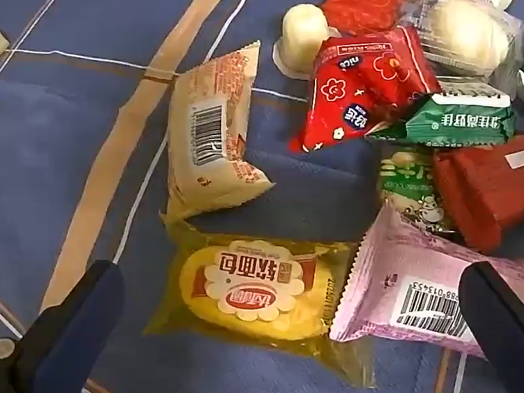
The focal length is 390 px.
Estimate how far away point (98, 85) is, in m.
0.280
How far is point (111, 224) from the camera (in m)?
0.224
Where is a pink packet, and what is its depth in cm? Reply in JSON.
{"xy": [404, 279], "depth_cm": 14.7}
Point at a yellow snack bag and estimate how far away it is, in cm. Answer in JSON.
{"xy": [211, 175], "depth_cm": 19.5}
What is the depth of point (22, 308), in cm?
20.2
